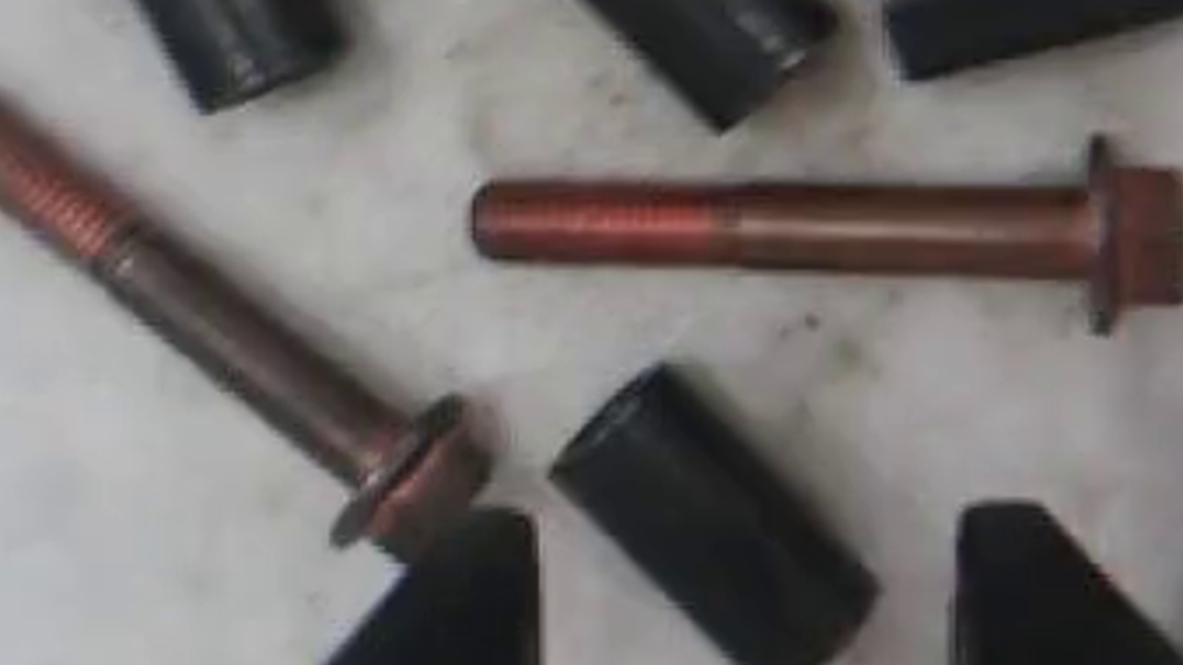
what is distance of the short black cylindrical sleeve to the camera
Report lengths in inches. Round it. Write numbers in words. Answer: Seven inches
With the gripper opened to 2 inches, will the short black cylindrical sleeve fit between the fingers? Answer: Yes
